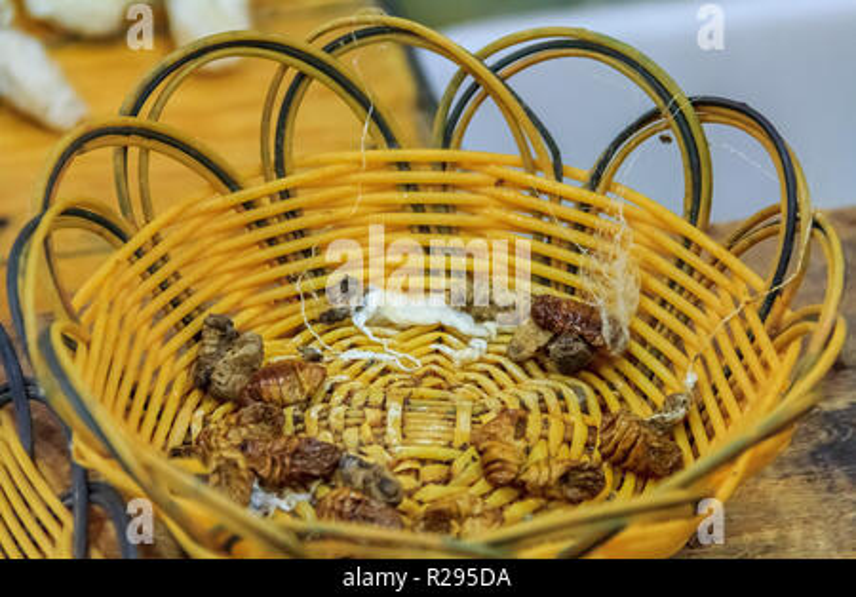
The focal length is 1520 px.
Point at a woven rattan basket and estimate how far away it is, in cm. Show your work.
Position in the image: (427, 204)
Endpoints: (10, 278), (843, 324)
Span in the image = sqrt((843 - 10)^2 + (324 - 278)^2) = 834 px
Real span ≈ 23.5 cm
Distance from the camera = focal length * real span / span in the image = 1520 * 23.5 / 834 = 42.8 cm
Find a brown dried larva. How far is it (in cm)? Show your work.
Position in the image: (291, 461)
Endpoints: (246, 459), (339, 459)
Span in the image = 339 - 246 = 93 px
Real span ≈ 2.4 cm
Distance from the camera = focal length * real span / span in the image = 1520 * 2.4 / 93 = 39.2 cm
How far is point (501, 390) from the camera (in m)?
0.44
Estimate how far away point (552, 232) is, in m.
0.45
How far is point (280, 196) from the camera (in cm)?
45.4
